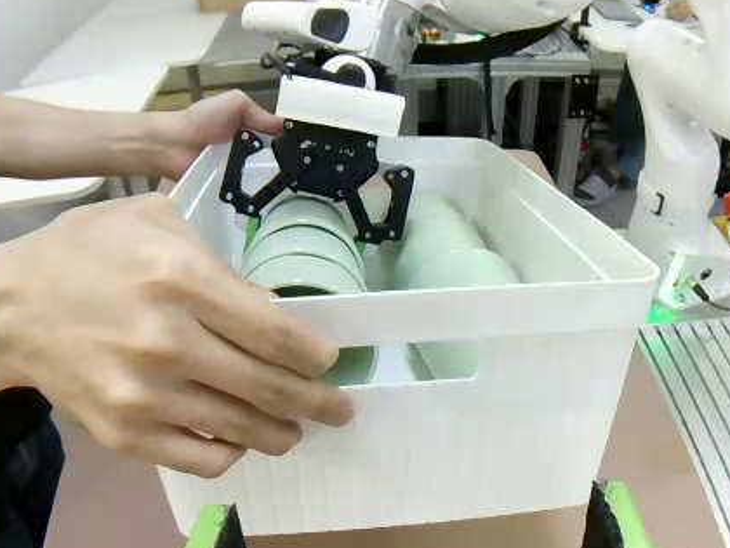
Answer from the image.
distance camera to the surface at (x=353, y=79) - 39 cm.
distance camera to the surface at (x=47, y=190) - 99 cm.
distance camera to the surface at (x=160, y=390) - 21 cm.
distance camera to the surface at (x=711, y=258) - 86 cm.
